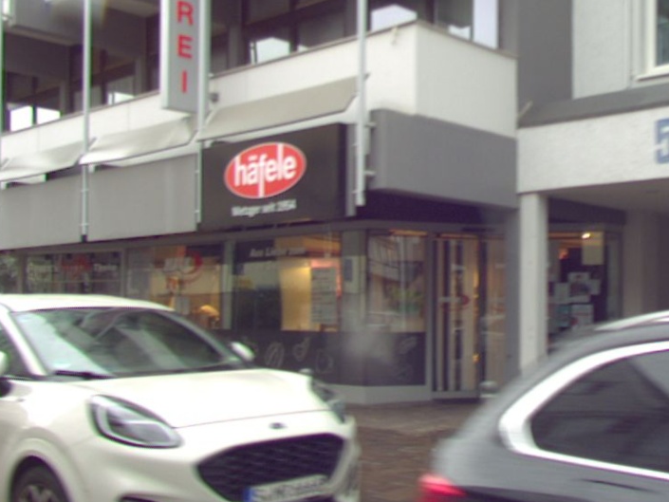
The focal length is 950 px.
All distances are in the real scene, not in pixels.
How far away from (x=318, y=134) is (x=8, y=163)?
8142 millimetres

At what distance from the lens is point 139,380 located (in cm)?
501

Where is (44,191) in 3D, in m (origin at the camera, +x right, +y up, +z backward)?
(-4.50, 0.90, -15.68)

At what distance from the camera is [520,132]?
1191 centimetres

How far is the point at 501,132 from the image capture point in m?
11.7

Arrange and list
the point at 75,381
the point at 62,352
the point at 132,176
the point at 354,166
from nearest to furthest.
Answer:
the point at 75,381 → the point at 62,352 → the point at 354,166 → the point at 132,176

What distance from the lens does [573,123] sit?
37.1 feet

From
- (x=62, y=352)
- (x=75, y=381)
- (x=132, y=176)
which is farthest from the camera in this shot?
(x=132, y=176)

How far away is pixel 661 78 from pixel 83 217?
8625 mm

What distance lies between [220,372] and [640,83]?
7.30 meters

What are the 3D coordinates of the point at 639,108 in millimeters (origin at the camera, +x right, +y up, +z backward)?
(3512, 1601, -10631)

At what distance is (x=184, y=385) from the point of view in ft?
16.6

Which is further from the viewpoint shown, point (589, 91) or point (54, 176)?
point (54, 176)

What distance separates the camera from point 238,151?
11683 mm

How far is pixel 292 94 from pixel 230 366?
6285mm

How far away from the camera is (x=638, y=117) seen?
1062 cm

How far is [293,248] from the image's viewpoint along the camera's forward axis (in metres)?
14.8

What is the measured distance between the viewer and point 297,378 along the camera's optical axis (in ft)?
18.2

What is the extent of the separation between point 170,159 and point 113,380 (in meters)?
8.30

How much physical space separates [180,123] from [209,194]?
4.75 ft

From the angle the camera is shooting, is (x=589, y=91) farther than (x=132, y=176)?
No

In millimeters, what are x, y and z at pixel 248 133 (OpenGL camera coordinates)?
(-1104, 1512, -12935)

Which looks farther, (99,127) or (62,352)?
(99,127)
